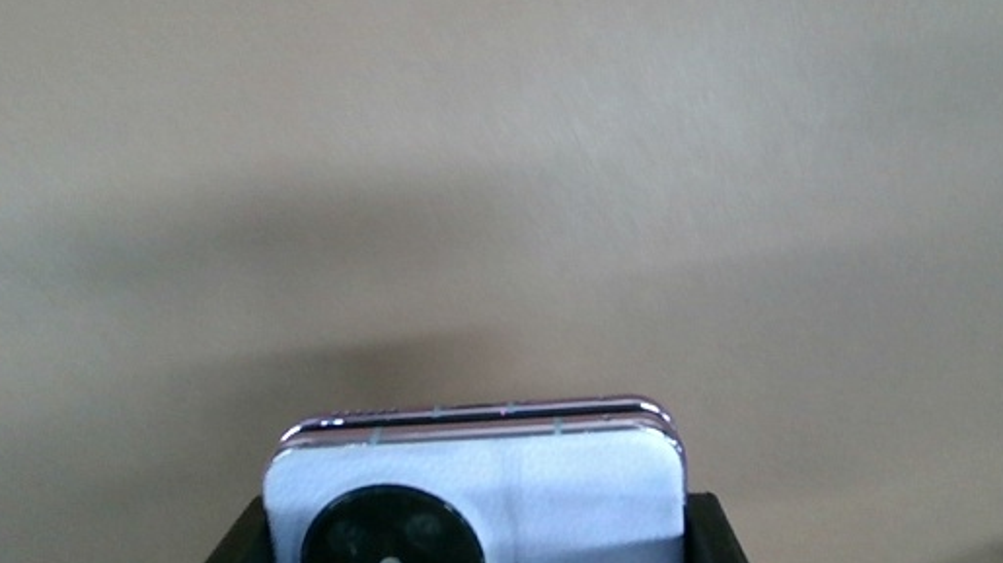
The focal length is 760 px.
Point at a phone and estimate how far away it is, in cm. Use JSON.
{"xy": [478, 560], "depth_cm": 12.9}
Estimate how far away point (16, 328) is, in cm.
25.4
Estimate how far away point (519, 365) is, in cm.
26.8
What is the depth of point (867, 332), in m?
0.278
